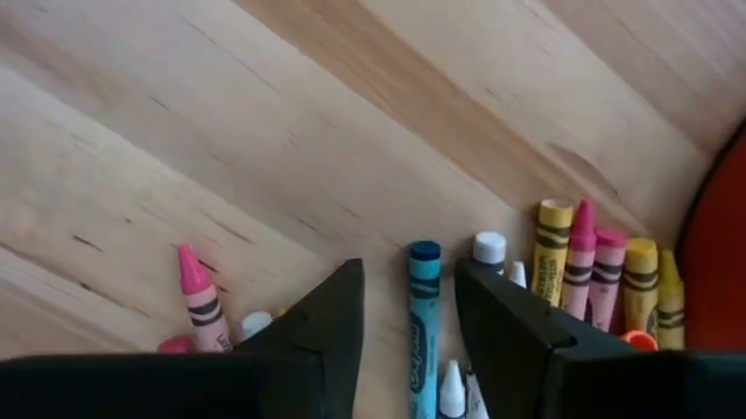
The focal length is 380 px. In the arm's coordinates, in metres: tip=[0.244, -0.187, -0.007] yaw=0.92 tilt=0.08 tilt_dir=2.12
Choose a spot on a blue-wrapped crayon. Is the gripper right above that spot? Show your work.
Blue-wrapped crayon: pixel (422, 314)
Where the gripper would land: (416, 272)
Error right in the image ≈ 0.001 m
Error up in the image ≈ -0.012 m
Image right, in the arm's axes = (cos(yaw), sin(yaw)) = (cos(0.92), sin(0.92)) = (0.606, 0.796)
Image up, in the arm's axes = (-sin(yaw), cos(yaw)) = (-0.796, 0.606)
Move = error right · image right + error up · image up = 0.001 · (0.606, 0.796) + (-0.012) · (-0.796, 0.606) = (0.010, -0.006) m
Target = tip + move = (0.244, -0.187) + (0.010, -0.006) = (0.254, -0.193) m
Distance to move = √(0.010² + (-0.006)²) = 0.012 m
Lined up (within 0.02 m)? 0.012 < 0.02, so yes
